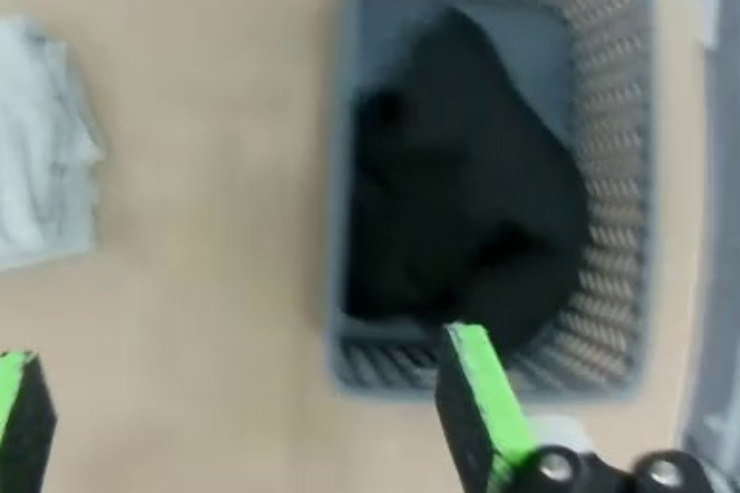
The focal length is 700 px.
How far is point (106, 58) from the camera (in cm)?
53.0
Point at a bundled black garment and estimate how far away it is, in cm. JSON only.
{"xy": [469, 199], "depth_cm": 36.4}
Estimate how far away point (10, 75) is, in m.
0.48
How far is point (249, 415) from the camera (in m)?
0.53
